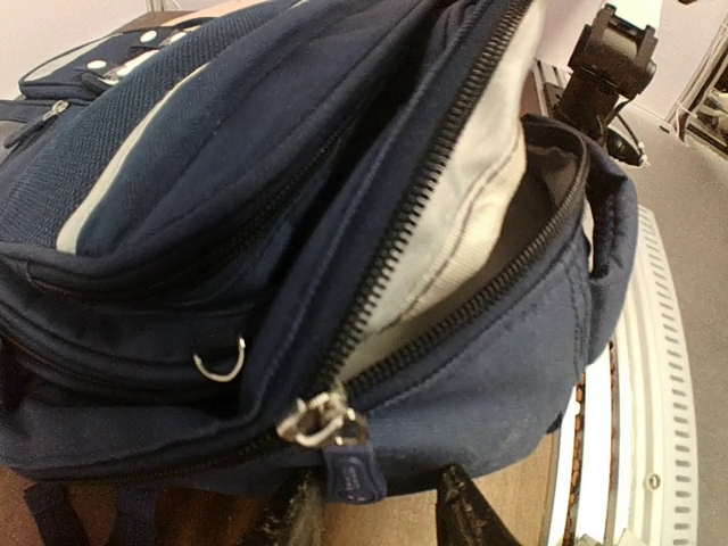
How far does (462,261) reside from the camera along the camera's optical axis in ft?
0.242

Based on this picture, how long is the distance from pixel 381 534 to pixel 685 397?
0.787 feet

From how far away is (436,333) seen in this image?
0.239 ft

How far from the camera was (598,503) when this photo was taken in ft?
0.567

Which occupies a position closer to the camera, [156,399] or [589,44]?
[156,399]

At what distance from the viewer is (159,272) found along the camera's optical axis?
2.63 inches

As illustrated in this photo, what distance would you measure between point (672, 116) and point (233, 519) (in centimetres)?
79.4

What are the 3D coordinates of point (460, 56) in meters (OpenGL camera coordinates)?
(0.017, 0.045, -0.065)

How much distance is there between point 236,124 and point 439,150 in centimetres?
4.8

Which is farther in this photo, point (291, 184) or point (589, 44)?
point (589, 44)

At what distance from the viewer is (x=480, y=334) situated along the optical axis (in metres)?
0.076

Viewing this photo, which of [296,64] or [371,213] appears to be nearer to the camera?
[371,213]

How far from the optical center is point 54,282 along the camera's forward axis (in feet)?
0.214

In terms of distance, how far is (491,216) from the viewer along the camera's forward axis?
0.252ft

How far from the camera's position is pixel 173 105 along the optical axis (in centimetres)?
7.9

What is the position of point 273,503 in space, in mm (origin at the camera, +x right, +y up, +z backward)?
(-22, -47, -72)

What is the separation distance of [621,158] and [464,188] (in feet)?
1.436

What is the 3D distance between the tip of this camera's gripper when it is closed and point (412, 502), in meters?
0.096

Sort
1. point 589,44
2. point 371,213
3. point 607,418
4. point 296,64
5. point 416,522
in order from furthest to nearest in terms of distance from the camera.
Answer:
point 589,44, point 607,418, point 416,522, point 296,64, point 371,213

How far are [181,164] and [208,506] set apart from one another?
16.1 centimetres

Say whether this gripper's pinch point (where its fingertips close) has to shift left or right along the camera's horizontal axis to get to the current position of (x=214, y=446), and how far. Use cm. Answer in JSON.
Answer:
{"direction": "left", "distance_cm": 3.5}

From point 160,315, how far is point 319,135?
0.051m

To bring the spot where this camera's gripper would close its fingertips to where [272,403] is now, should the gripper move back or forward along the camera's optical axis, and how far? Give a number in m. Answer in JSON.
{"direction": "back", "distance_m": 0.028}

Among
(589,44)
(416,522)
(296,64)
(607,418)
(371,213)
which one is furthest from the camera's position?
(589,44)

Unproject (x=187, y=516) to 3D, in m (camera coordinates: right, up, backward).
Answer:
(-0.091, -0.113, -0.148)

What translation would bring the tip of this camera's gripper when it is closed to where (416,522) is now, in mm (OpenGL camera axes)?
(20, -64, -70)

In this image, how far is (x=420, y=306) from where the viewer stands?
0.072m
